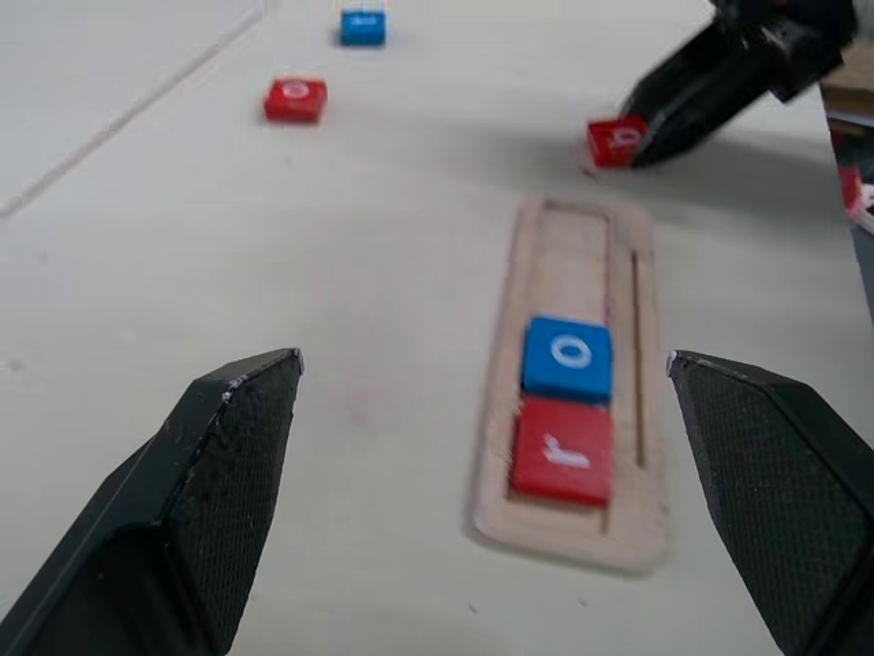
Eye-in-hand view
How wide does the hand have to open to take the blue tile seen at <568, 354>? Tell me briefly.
0.031 m wide.
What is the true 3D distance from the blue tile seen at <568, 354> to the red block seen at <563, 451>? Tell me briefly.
About 0.039 m.
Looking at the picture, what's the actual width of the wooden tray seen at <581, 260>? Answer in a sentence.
I'd say 0.059 m.
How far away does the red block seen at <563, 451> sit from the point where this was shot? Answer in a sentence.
The depth is 0.172 m.
